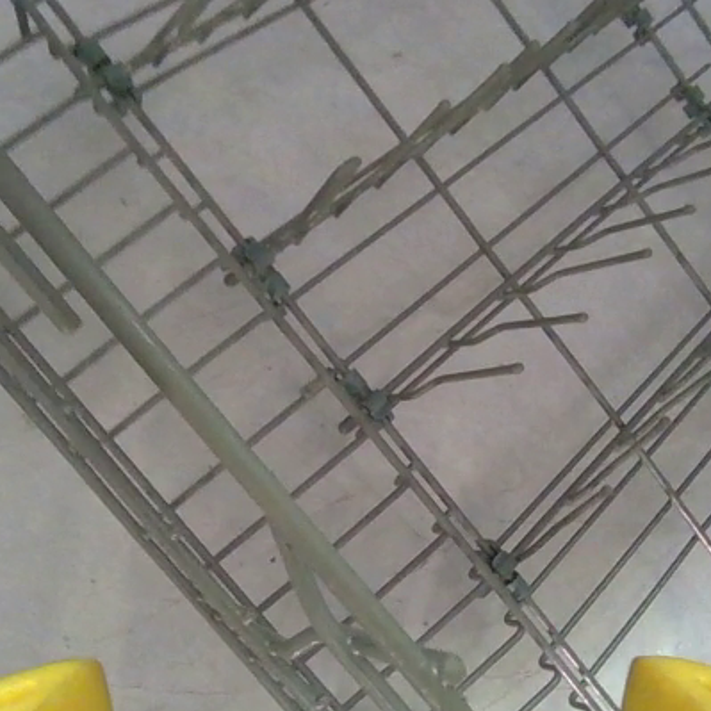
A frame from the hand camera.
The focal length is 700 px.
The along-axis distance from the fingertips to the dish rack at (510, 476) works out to 272 millimeters.
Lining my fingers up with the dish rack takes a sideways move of 84 millimeters right.
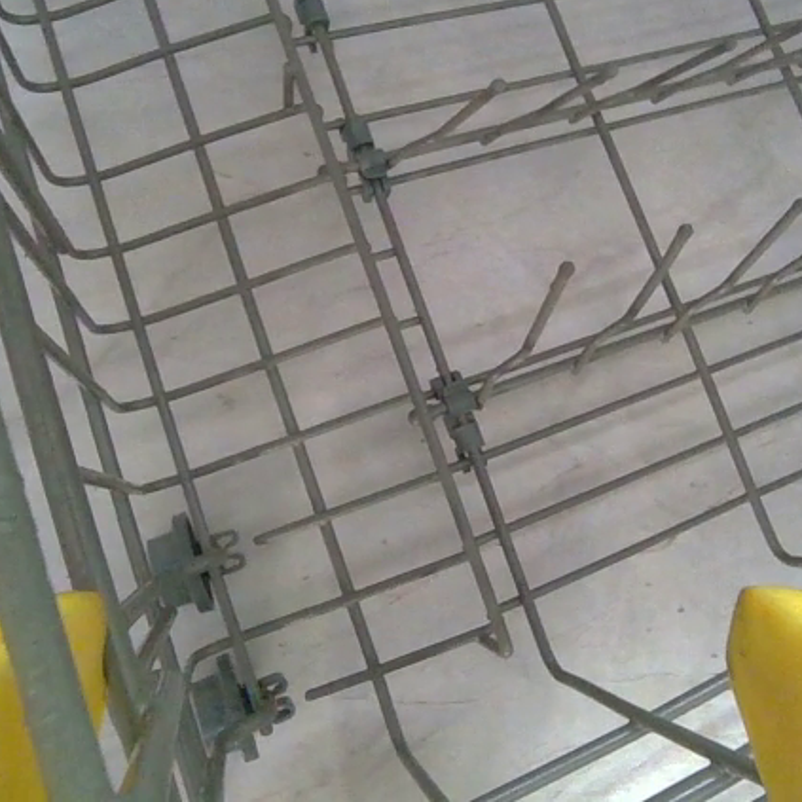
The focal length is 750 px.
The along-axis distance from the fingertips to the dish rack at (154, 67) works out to 278 millimeters.
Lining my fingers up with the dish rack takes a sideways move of 114 millimeters left.
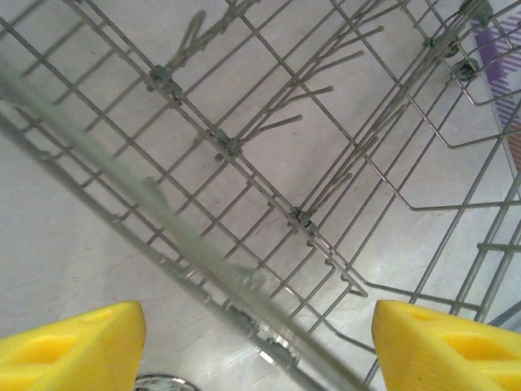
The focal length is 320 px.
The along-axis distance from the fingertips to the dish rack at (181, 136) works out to 246 millimeters.
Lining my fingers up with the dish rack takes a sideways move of 74 millimeters left.
